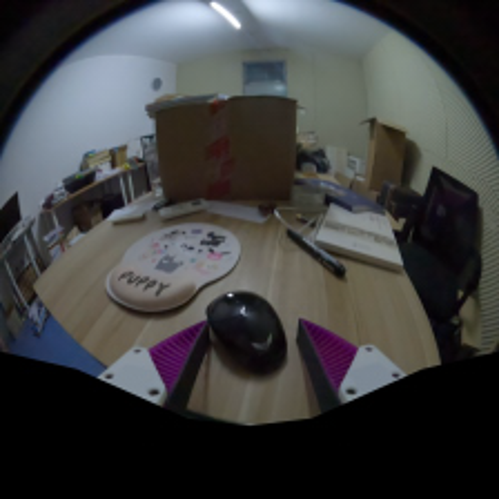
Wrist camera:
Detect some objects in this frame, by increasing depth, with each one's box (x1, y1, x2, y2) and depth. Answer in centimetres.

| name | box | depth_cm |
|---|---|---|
| black computer mouse | [207, 292, 287, 372] | 16.3 |
| black pen | [287, 229, 345, 276] | 28.5 |
| white book | [314, 205, 403, 272] | 34.0 |
| brown cardboard box | [156, 96, 296, 200] | 48.4 |
| white paper sheet | [207, 200, 270, 223] | 48.5 |
| brown cardboard box | [361, 118, 408, 192] | 136.1 |
| brown cardboard box | [109, 145, 127, 169] | 197.5 |
| brown cardboard box | [352, 176, 379, 200] | 199.0 |
| brown cardboard box | [334, 172, 354, 189] | 232.4 |

